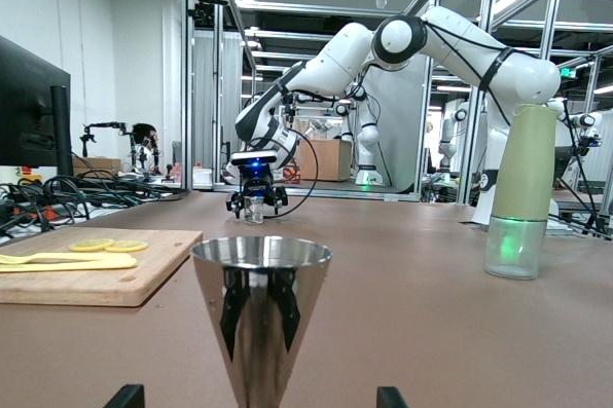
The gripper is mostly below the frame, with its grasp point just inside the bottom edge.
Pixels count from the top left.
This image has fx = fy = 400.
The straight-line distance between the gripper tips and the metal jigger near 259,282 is 6.6 centimeters.
